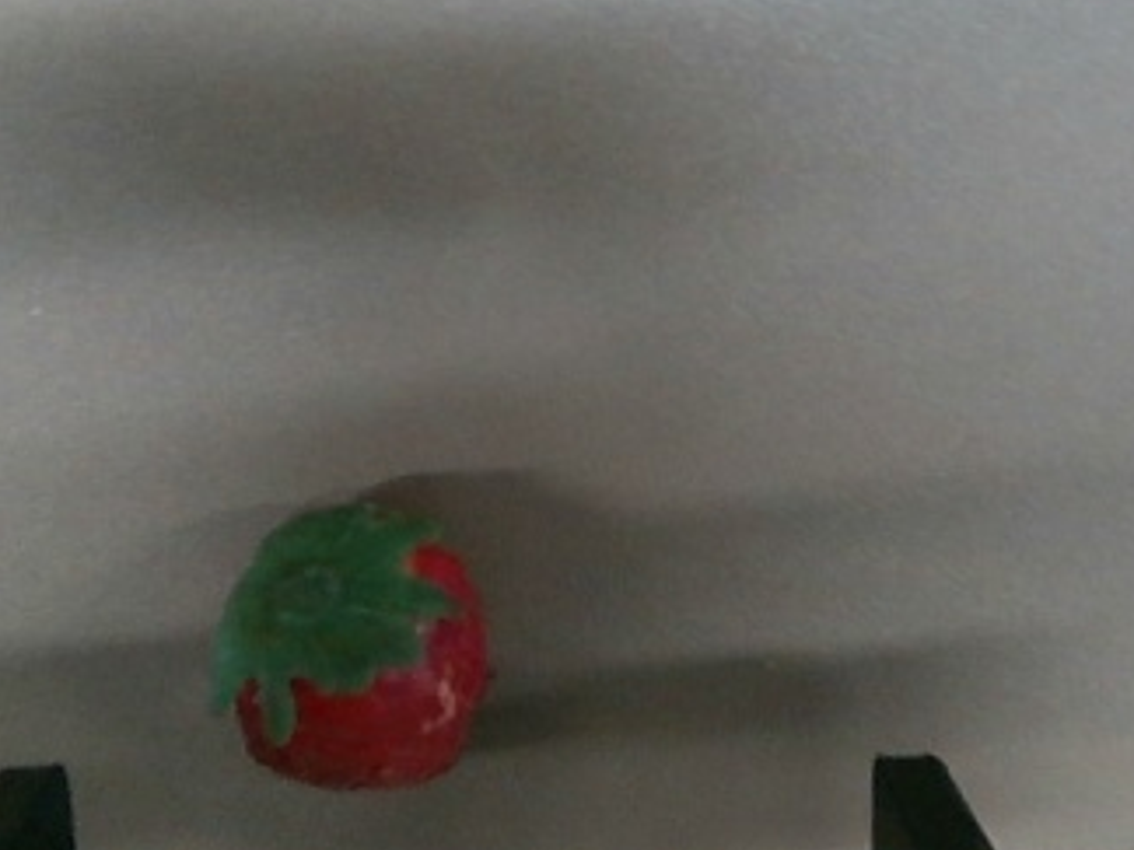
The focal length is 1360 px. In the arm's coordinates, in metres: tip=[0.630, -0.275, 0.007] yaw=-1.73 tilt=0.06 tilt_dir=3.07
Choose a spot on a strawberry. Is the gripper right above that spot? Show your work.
Strawberry: at (351, 638)
Spot straight below the gripper: (480, 735)
Gap right in the image ≈ -0.013 m
Gap up in the image ≈ 0.022 m
Image right, in the arm's axes = (cos(yaw), sin(yaw)) = (cos(-1.73), sin(-1.73)) = (-0.159, -0.987)
Image up, in the arm's axes = (-sin(yaw), cos(yaw)) = (0.987, -0.159)
Move = gap right * image right + gap up * image up = -0.013 * (-0.159, -0.987) + 0.022 * (0.987, -0.159) = (0.024, 0.009) m
Target = tip + move = (0.630, -0.275) + (0.024, 0.009) = (0.654, -0.266) m
Distance to move = sqrt(0.024^2 + 0.009^2) = 0.026 m
Lined up (within 0.02 m)? 0.026 >= 0.02, so no
